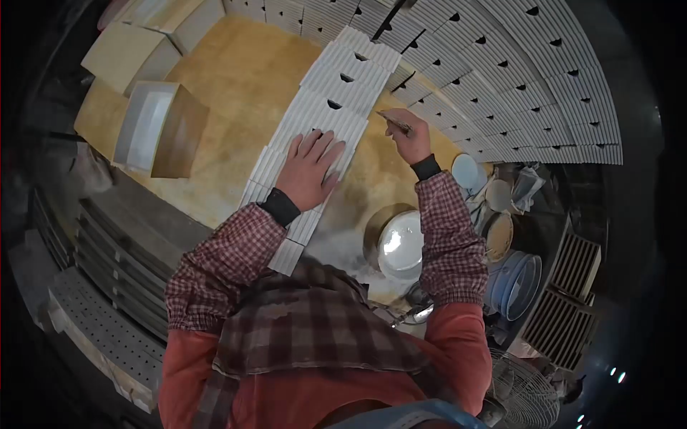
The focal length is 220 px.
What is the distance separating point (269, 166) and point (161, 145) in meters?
0.233

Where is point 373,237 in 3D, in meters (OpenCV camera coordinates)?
(0.106, 0.083, 0.597)

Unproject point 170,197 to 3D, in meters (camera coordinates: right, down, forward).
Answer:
(-0.442, -0.025, 0.470)

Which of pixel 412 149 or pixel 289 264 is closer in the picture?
pixel 412 149

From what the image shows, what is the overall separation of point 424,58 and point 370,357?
55.2 cm

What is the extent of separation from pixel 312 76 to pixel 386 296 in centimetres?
61.6

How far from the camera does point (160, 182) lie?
451mm

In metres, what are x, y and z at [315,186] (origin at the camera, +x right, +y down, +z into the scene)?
(-0.031, -0.032, 0.339)

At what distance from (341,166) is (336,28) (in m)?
0.376

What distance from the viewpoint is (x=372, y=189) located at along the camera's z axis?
594 mm

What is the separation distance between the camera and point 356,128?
37.3 cm

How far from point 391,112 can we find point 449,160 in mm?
487

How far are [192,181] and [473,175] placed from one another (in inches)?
33.71

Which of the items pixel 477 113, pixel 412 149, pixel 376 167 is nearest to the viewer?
pixel 412 149

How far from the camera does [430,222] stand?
13.45 inches

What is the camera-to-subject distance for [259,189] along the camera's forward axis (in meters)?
0.354

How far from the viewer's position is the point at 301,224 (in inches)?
14.63

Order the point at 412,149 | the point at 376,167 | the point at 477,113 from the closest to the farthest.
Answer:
the point at 412,149 < the point at 477,113 < the point at 376,167

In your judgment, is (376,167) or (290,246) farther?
(376,167)

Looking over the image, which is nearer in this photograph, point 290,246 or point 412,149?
point 412,149

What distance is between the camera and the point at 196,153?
1.599ft

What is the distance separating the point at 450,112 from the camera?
0.490m

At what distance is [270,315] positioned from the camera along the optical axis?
0.812 feet
